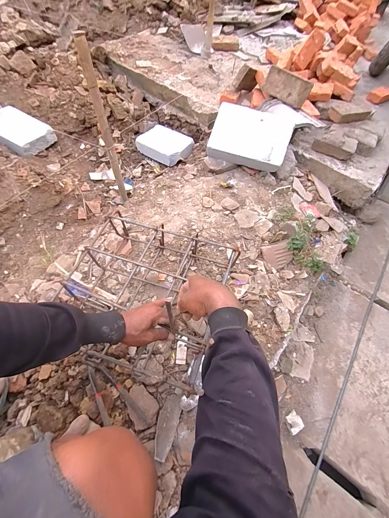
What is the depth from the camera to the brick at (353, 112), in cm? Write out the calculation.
Opposite edges: (327, 112), (373, 112)
Physical size parallel to the image plane ≈ 22.0 cm
Apparent size = 373 - 327 = 46 px
Focal length ≈ 230 px
Depth = focal length · physical size / apparent size = 230 · 22.0 / 46 = 110.0 cm
